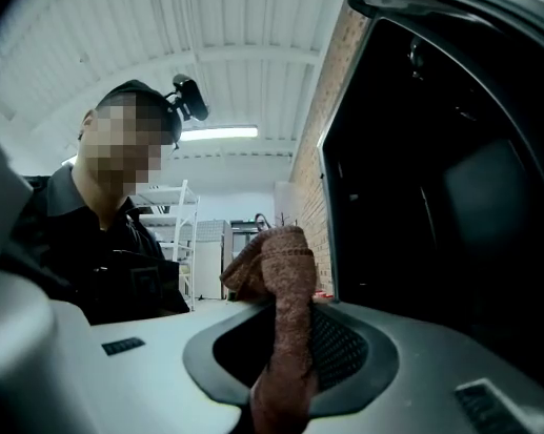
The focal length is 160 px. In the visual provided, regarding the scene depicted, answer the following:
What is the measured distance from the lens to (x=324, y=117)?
3.942 feet

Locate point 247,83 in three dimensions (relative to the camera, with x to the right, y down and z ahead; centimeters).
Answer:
(-35.1, -167.5, 167.0)

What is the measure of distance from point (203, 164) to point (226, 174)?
51.7cm

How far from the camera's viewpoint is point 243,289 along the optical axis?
0.345 ft

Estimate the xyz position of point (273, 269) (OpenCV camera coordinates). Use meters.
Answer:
(0.000, 0.033, 0.097)

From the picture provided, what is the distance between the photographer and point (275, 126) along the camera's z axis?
2378mm

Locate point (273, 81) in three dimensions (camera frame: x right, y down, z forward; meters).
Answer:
(-0.035, -1.694, 1.641)

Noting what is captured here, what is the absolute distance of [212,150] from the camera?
2.823 meters

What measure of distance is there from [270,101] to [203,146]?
1.478 metres

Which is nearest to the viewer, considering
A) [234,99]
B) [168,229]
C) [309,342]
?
[309,342]

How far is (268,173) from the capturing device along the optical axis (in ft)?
10.251

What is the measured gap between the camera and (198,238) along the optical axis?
3.422 m

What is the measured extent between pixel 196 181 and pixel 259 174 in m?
1.293

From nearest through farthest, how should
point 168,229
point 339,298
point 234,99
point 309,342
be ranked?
1. point 309,342
2. point 339,298
3. point 234,99
4. point 168,229

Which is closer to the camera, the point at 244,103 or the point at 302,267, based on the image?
the point at 302,267

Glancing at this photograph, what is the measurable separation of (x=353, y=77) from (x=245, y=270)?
1.126ft

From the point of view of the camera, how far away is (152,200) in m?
2.477

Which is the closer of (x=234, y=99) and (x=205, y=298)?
(x=234, y=99)

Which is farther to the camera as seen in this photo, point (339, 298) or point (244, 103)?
point (244, 103)

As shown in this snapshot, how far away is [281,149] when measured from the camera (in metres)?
2.878

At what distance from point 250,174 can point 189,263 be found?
1.944m

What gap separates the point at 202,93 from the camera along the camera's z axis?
1.745 metres

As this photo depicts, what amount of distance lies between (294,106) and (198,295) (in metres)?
3.898
